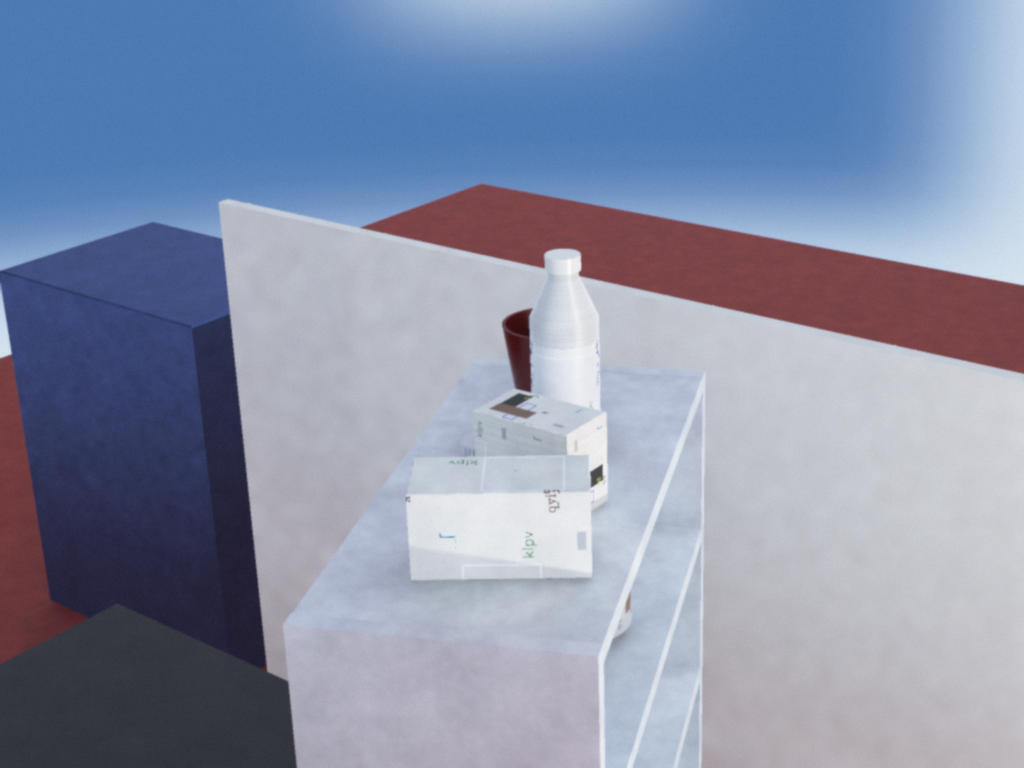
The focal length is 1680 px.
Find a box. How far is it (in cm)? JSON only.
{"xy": [500, 517], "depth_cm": 124.4}
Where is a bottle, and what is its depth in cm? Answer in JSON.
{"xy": [565, 335], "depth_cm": 139.7}
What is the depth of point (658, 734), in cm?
163.5
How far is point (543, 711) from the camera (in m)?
1.186
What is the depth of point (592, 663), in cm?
116.1
